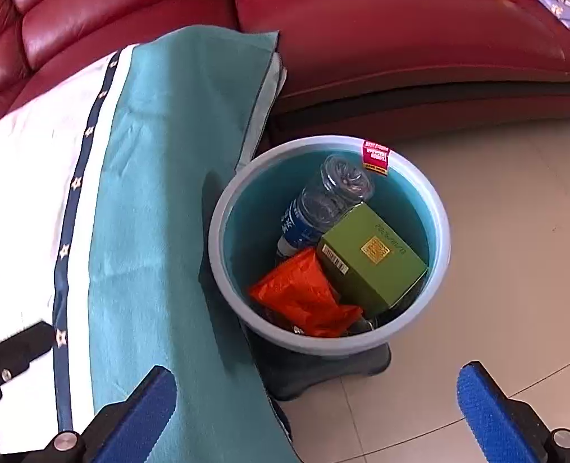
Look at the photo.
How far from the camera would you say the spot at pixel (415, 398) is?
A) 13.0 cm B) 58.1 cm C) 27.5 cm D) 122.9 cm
B
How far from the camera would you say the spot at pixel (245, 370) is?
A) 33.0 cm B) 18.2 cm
A
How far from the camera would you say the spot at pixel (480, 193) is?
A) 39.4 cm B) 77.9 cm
B
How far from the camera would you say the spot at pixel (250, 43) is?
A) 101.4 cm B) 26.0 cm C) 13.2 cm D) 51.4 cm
D
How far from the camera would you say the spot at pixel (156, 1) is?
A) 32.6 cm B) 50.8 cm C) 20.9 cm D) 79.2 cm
D
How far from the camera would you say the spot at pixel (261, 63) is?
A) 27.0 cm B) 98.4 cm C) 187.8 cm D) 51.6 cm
D
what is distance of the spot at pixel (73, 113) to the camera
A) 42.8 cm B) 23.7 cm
A
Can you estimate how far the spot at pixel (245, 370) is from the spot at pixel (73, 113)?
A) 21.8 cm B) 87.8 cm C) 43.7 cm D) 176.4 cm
C
